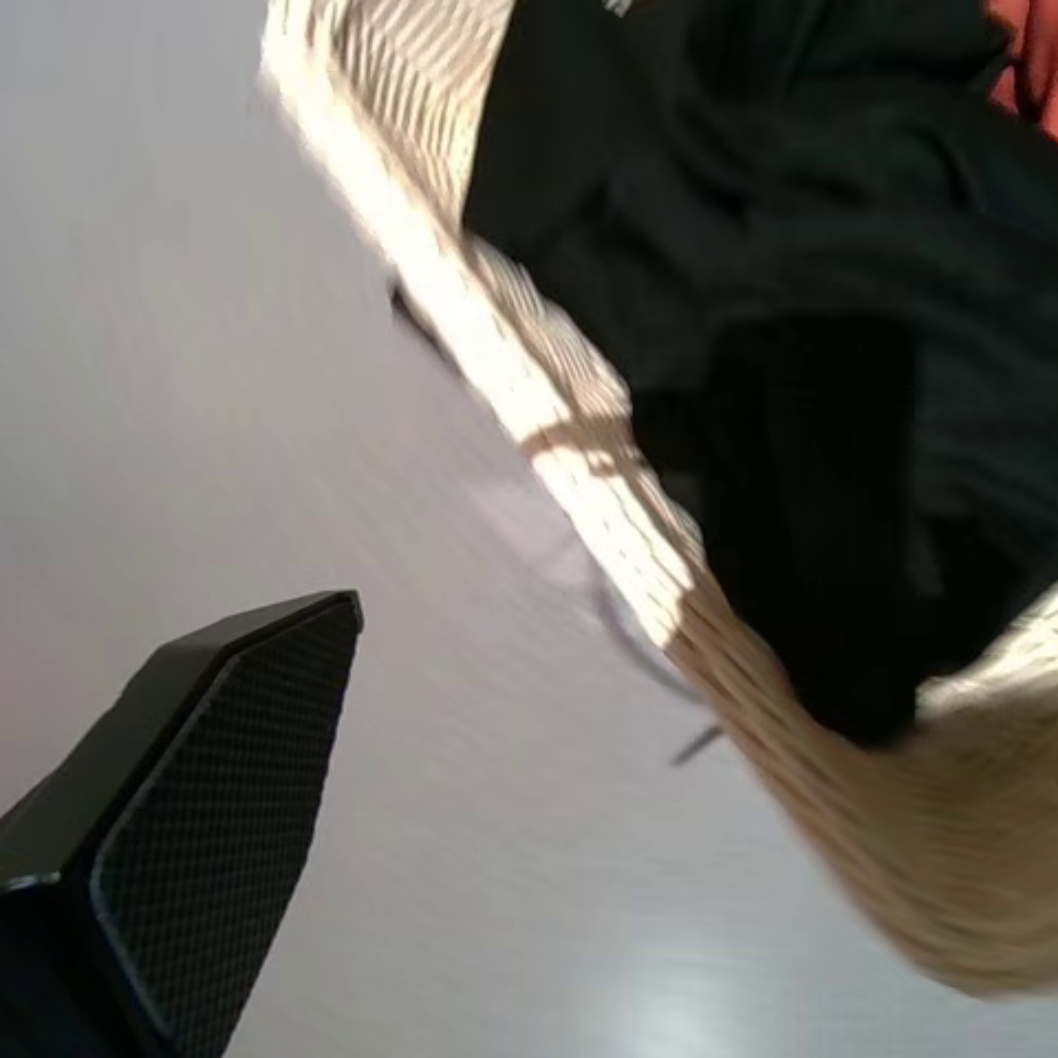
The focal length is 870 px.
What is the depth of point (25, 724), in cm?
77.3
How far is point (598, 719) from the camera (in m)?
0.658
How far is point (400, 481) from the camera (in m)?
0.683
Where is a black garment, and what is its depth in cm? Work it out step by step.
Pixel: (913, 347)
Edges: (638, 437), (1056, 146)
Apparent size = sqrt((1056 - 638)^2 + (437 - 146)^2) = 509 px
Actual size: about 12.4 cm
Depth = focal length * actual size / apparent size = 870 * 12.4 / 509 = 21.2 cm
